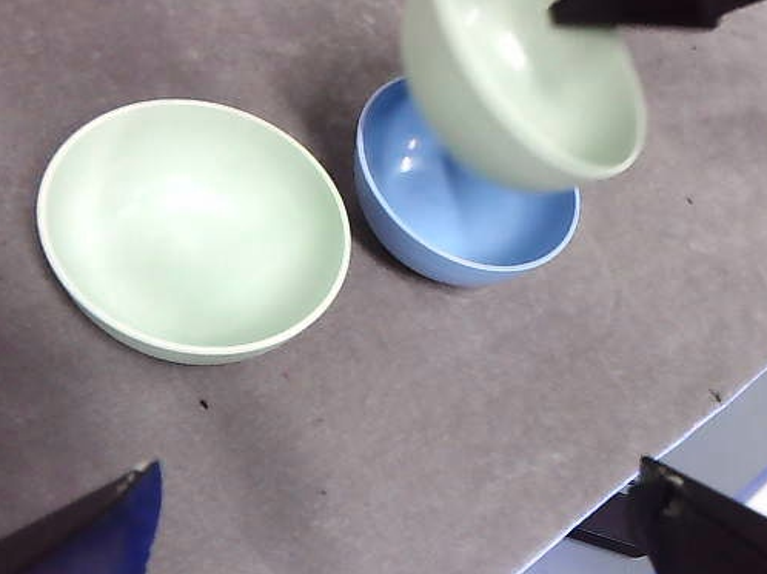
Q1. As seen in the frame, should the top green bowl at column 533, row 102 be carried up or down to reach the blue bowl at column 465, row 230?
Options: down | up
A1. down

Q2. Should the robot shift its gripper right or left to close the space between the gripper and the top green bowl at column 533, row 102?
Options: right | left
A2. right

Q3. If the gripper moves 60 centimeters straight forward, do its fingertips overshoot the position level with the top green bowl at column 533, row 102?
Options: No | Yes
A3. Yes

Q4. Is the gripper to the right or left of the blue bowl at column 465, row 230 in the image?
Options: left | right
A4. left

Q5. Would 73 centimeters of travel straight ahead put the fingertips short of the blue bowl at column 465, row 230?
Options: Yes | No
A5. No

